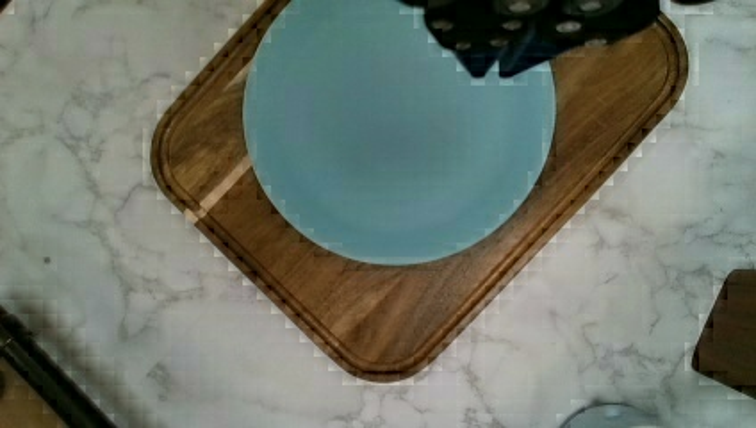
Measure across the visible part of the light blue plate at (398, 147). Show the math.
True size: about 24.6 cm
Edge pixels: (249, 76), (524, 196)
Apparent size = sqrt((524 - 249)^2 + (196 - 76)^2) = 300 px
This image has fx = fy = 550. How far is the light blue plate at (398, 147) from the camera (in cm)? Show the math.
Depth = focal length * true size / apparent size = 550 * 24.6 / 300 = 45.1 cm
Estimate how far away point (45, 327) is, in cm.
49.6
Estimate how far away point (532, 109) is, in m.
0.439
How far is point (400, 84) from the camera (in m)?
0.463
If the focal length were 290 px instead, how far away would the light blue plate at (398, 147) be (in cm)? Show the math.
Depth = focal length * true size / apparent size = 290 * 24.6 / 300 = 23.8 cm
